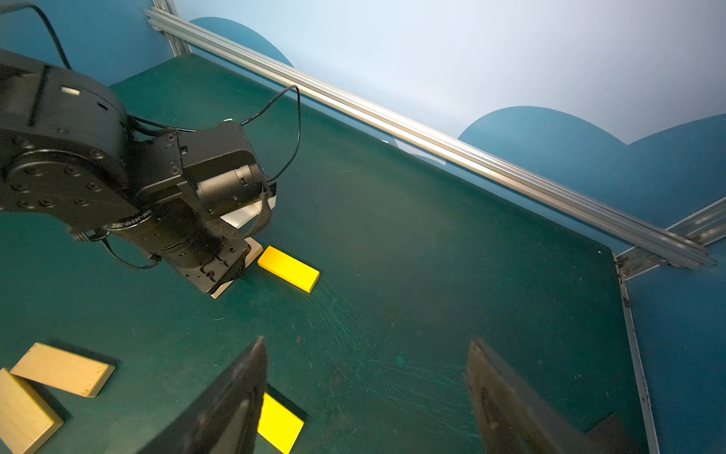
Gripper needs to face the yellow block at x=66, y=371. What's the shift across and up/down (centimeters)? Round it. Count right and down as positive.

[-34, 19]

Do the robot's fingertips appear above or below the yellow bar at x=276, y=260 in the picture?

below

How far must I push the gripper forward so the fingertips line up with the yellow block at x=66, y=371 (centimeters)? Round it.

12

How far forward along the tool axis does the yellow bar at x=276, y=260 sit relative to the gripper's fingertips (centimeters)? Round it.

27

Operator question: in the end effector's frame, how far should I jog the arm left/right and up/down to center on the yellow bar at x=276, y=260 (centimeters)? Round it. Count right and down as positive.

[-14, 15]

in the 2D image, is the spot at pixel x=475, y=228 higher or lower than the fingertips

higher

